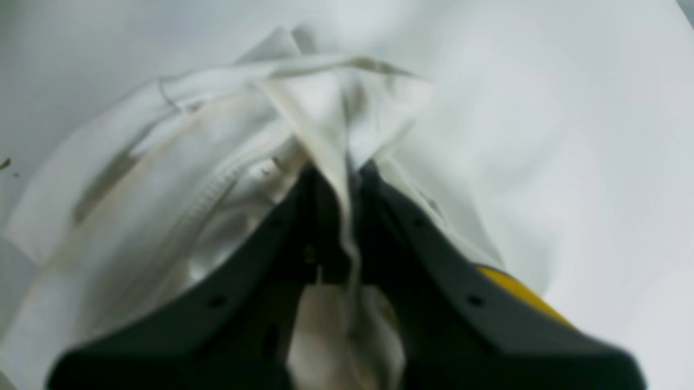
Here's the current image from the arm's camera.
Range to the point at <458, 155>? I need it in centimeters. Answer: 17.4 cm.
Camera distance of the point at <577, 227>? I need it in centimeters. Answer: 18.0 cm.
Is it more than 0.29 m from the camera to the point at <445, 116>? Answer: No.
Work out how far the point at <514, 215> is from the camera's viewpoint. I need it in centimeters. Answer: 17.7 cm.
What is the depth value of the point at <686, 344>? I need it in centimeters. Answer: 18.0 cm.
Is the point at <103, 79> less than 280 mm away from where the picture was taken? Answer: Yes.
